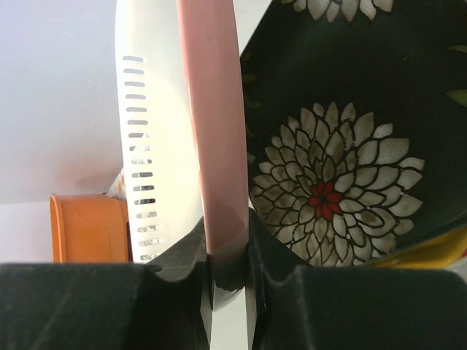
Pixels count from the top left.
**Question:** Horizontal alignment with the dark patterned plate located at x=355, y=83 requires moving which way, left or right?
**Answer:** right

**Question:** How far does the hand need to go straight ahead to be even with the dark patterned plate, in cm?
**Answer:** 8.3

